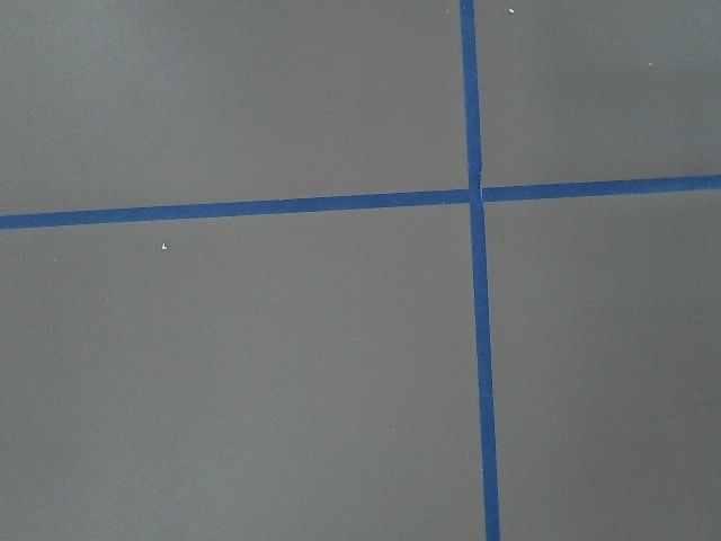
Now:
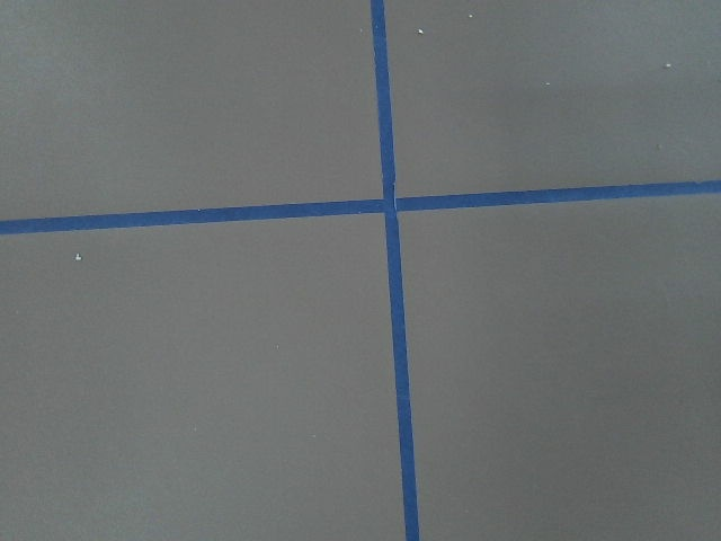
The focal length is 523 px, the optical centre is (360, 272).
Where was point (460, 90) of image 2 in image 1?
[553, 73]
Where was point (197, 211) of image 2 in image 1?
[279, 201]
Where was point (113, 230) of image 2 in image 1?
[197, 220]
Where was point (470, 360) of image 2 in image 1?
[558, 358]
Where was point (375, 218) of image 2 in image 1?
[460, 208]
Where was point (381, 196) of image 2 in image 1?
[466, 186]
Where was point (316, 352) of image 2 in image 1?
[396, 345]
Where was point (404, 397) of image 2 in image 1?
[487, 394]
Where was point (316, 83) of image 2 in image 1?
[400, 69]
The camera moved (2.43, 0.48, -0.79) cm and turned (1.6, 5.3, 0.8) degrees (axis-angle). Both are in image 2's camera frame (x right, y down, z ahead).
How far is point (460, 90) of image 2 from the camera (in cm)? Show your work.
Match in image 1: (553, 73)
Lens distortion: small
With the camera's turn undone = (553, 73) rotated by (-1.6, -5.3, -0.8) degrees = (496, 93)
Disparity in x = 496 - 460 = 36 px
Pixels from centre = 496 - 360 = 136 px
Depth = (focal length × move right - pixels from centre × move ahead) / disparity = (523 × 2.43 - 136 × (-0.79)) / 36 = (1270.89 - (-107.44)) / 36 = 1378.33 / 36 = 38.3 cm
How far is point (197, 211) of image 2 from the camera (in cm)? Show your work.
Match in image 1: (279, 201)
Lens distortion: small
With the camera's turn undone = (279, 201) rotated by (-1.6, -5.3, -0.8) degrees = (228, 216)
Disparity in x = 228 - 197 = 31 px
Pixels from centre = 228 - 360 = -132 px
Depth = (focal length × move right - pixels from centre × move ahead) / disparity = (523 × 2.43 - (-132) × (-0.79)) / 31 = (1270.89 - 104.28) / 31 = 1166.61 / 31 = 37.6 cm
